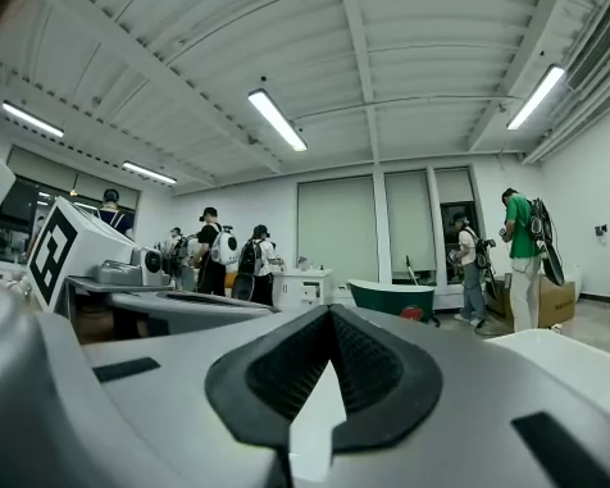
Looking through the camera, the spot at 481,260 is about 6 ft away.
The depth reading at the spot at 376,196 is 11 ft.
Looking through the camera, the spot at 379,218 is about 11 ft away.
